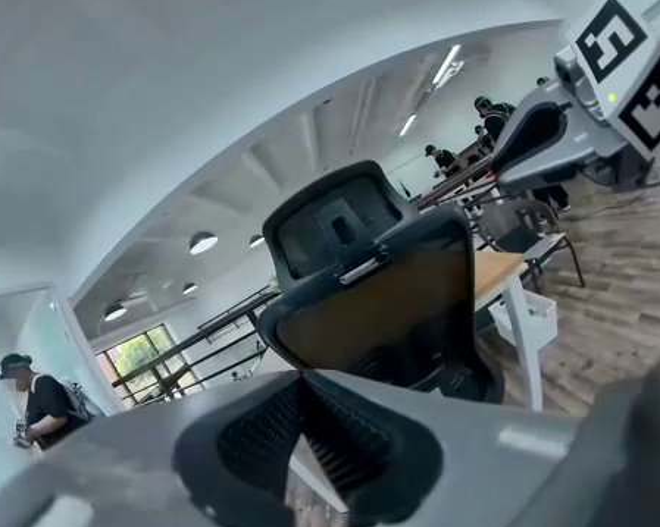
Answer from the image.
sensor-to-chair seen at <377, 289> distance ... 44.0cm
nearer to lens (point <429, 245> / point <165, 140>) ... point <429, 245>
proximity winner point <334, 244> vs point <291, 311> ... point <334, 244>
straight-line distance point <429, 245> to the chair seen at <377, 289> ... 13.2cm
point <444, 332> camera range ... 52.3cm
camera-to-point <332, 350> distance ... 48.4cm
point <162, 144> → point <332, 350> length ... 218.6cm
